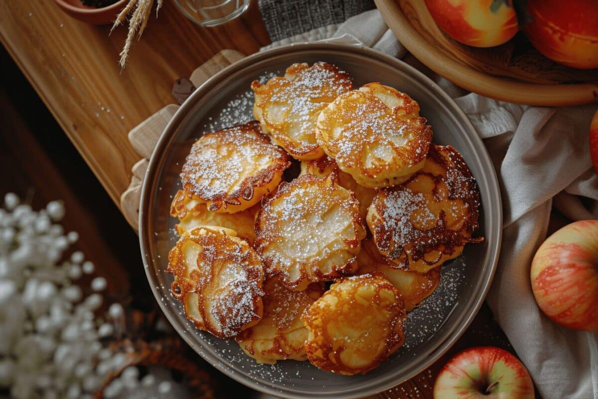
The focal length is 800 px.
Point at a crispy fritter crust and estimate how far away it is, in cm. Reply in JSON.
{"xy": [427, 213], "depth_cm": 55.1}
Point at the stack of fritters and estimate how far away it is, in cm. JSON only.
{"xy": [318, 222], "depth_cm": 55.5}
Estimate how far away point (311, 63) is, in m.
0.600
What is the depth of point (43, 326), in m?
0.416
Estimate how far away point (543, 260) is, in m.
0.559
